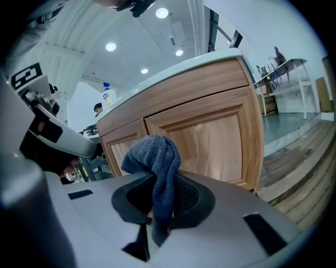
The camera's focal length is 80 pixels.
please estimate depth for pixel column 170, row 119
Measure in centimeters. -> 18.6
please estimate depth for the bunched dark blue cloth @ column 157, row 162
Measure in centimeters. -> 8.8
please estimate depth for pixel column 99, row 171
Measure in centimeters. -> 106.2
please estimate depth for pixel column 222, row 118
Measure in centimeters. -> 15.3
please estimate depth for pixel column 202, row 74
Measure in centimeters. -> 14.5
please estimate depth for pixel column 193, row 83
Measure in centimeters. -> 15.6
